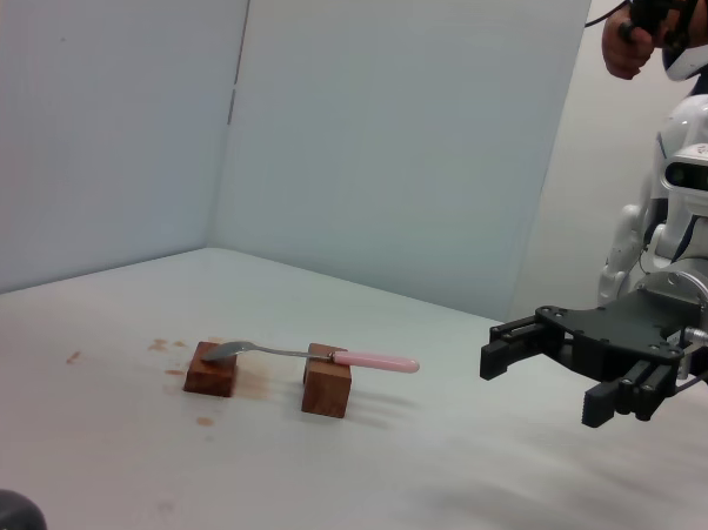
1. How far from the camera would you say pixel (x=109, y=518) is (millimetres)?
328 mm or so.
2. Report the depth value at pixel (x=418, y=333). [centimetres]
It's roughly 73.0 cm from the lens.
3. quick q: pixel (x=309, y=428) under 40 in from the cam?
Yes.
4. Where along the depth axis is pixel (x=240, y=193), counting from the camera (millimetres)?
Somewhere near 924 mm.
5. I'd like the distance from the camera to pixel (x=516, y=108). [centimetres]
Close to 84.8 cm.
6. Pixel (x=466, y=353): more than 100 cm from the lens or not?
No.
